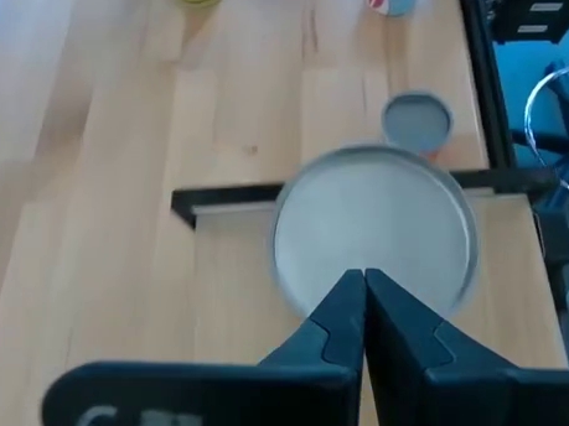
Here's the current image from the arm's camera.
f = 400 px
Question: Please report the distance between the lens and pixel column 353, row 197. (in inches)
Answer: 5.5 inches

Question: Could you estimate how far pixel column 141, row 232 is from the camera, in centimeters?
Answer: 40.7 centimeters

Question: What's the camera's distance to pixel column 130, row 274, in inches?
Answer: 15.5 inches

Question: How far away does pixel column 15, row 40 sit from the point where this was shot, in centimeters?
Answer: 51.1 centimeters

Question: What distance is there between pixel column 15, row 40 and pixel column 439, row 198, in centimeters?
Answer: 56.8 centimeters

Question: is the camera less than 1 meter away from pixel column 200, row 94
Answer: yes

